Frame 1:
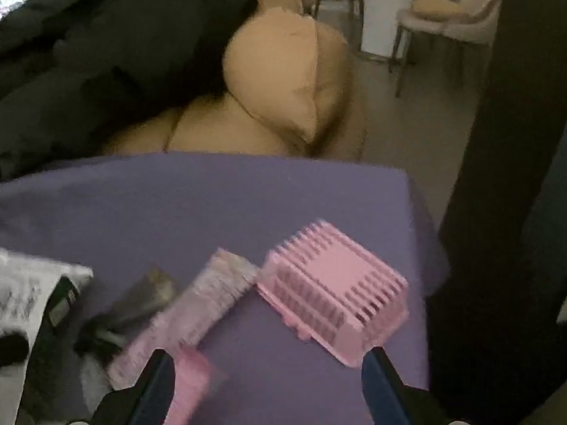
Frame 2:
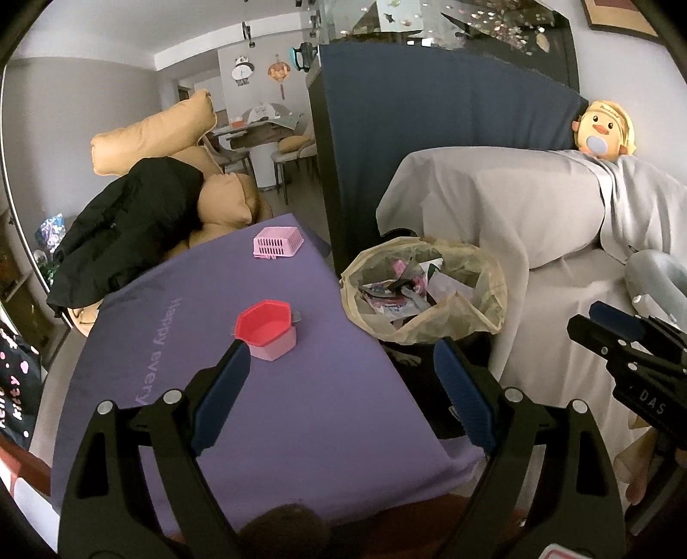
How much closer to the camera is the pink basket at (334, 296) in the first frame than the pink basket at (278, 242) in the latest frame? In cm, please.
23.7 cm.
